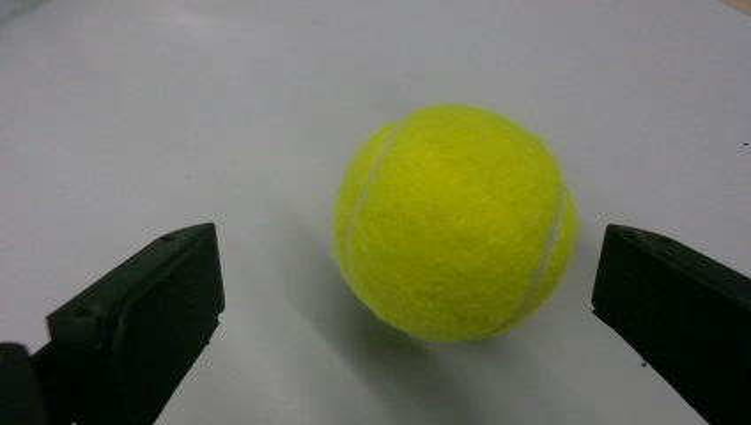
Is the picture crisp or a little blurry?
Slightly soft and grainy
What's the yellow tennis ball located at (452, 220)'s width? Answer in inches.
2.4 in
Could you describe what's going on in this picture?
A bright yellow tennis ball with pale curved seams rests on a plain whitish surface. Two dark gripper fingers reach in from the lower left and lower right, on either side of the ball but not touching it.
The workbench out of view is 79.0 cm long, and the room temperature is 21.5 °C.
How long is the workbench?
The workbench is 79.0 cm long.
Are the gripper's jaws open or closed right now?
Open, with a wide gap
